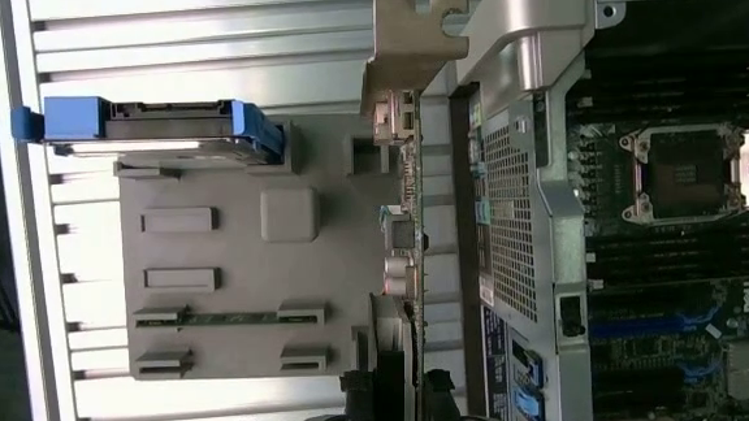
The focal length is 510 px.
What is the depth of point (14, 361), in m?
1.253
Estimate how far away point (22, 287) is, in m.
0.410
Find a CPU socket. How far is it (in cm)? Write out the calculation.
Position in the image: (688, 177)
Endpoints: (680, 127), (688, 223)
Size in the image = √((688 - 680)² + (223 - 127)²) = 96 px
True size ≈ 7.4 cm
Distance from the camera = focal length · true size / size in the image = 510 · 7.4 / 96 = 39.3 cm
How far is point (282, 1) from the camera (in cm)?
40.0
